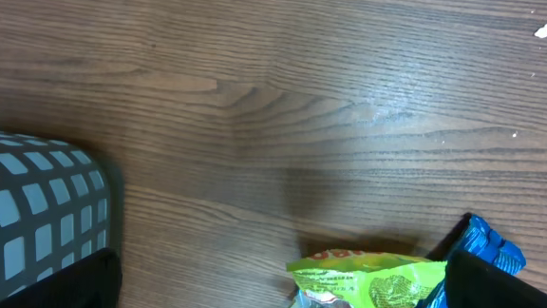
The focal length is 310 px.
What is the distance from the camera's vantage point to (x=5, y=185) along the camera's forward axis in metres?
0.19

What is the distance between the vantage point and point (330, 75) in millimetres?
289

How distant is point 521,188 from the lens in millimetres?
277

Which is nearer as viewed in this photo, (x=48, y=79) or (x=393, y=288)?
(x=393, y=288)

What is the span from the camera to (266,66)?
0.30 meters

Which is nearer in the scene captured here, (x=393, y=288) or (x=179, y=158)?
(x=393, y=288)

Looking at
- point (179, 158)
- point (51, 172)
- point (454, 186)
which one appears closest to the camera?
point (51, 172)

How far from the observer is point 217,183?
12.56 inches

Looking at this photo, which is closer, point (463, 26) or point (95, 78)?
point (463, 26)

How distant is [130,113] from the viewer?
323 millimetres

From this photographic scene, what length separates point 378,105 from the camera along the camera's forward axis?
0.937 ft

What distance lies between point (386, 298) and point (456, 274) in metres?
0.21

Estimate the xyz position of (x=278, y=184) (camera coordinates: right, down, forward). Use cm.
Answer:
(0.5, 3.1, 31.0)

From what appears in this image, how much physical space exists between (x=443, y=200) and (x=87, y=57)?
1.260ft

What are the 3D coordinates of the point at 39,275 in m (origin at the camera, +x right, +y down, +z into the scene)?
(-0.162, 0.084, 0.213)

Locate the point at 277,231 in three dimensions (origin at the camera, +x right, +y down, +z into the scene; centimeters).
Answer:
(0.4, 8.0, 31.7)

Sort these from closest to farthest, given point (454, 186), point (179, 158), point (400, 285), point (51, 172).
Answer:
point (51, 172) → point (400, 285) → point (454, 186) → point (179, 158)

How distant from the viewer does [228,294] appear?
33.5 centimetres

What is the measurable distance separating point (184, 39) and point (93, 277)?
0.880 ft

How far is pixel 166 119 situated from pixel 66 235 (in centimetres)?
13.6

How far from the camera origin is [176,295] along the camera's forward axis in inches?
13.56

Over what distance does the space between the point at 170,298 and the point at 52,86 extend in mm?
265

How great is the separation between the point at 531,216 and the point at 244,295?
29.2 cm
